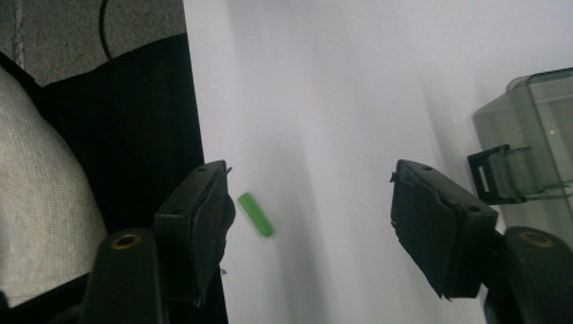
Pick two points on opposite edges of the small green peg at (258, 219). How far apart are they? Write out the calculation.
Real size ≈ 2.6 cm
Edges: (242, 194), (269, 235)
Apparent size = √((269 − 242)² + (235 − 194)²) = 49 px
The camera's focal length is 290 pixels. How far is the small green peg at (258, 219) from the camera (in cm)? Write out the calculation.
Distance from the camera = focal length × real size / apparent size = 290 × 2.6 / 49 = 15.4 cm
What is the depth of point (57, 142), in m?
0.21
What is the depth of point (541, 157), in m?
0.12
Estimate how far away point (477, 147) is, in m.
0.16
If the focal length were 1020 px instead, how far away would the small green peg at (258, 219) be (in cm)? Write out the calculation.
Distance from the camera = focal length × real size / apparent size = 1020 × 2.6 / 49 = 54.1 cm
